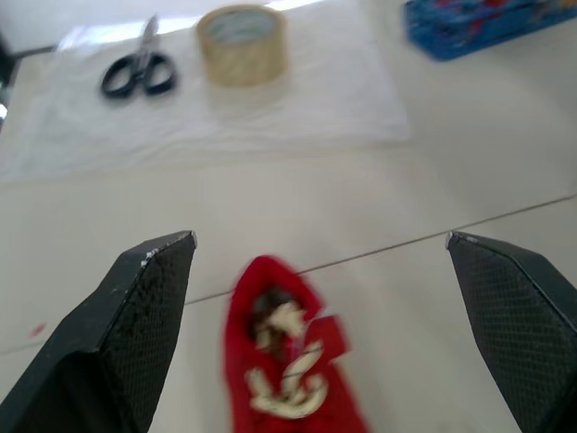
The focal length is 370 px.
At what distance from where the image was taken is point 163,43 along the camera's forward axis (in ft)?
1.44

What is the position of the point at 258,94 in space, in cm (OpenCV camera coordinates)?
(-3.1, -12.7, 37.8)

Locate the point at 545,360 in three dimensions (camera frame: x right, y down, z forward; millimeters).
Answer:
(45, 25, 63)

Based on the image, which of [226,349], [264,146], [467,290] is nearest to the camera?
[467,290]

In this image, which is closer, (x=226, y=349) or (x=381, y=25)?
(x=226, y=349)

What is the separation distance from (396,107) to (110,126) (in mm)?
279

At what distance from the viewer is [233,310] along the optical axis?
0.20 m

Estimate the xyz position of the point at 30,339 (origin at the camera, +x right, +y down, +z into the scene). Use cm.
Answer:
(-16.2, 7.7, 22.6)

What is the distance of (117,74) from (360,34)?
287 millimetres

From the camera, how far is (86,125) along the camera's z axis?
1.168 ft

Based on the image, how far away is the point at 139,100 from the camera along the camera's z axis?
37.8 centimetres

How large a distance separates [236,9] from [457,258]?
40.9 centimetres

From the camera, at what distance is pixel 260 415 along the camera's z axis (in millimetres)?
167

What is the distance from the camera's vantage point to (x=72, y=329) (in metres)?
0.06

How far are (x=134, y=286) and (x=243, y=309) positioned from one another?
14.2 cm

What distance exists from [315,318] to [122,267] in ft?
0.41

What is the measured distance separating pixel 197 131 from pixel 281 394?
255 millimetres

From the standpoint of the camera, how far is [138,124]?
35.4 centimetres

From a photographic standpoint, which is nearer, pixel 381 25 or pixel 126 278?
pixel 126 278

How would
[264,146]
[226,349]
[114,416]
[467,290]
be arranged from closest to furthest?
[114,416] → [467,290] → [226,349] → [264,146]

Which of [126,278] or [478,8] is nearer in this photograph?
[126,278]

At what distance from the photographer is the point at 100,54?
434mm

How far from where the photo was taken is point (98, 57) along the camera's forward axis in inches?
16.94
